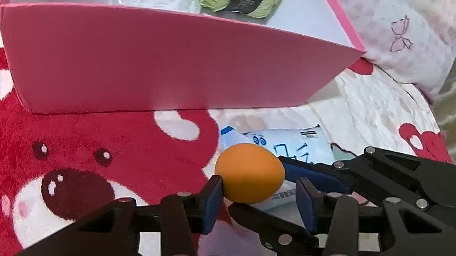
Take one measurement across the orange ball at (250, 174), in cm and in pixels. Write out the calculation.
True span ≈ 3.8 cm
Edges: (238, 144), (262, 201)
Span in the image = √((262 − 238)² + (201 − 144)²) = 62 px
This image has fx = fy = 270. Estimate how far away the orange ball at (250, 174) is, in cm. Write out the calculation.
Depth = focal length × true span / span in the image = 270 × 3.8 / 62 = 16.5 cm
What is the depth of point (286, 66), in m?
0.220
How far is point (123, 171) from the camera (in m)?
0.176
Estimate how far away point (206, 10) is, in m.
0.302
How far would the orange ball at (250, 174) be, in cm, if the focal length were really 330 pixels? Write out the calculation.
Depth = focal length × true span / span in the image = 330 × 3.8 / 62 = 20.2 cm
